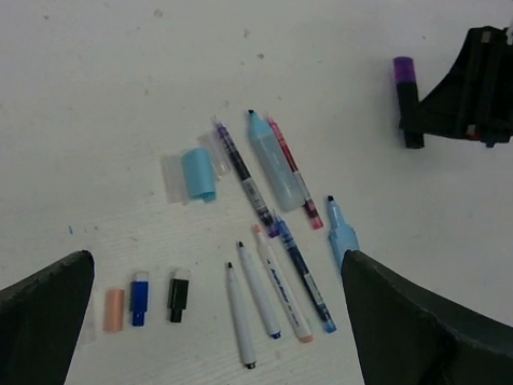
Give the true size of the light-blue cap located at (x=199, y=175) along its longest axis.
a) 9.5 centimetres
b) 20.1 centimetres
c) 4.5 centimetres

c

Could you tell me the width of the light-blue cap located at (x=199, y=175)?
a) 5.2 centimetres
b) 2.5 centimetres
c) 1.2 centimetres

b

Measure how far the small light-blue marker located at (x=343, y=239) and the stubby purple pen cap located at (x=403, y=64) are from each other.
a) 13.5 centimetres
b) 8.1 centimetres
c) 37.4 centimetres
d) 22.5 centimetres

d

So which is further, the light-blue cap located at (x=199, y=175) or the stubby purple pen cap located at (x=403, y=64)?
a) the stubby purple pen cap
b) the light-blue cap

a

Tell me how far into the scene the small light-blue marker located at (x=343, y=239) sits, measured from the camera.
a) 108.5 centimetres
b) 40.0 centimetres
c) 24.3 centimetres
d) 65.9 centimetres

b

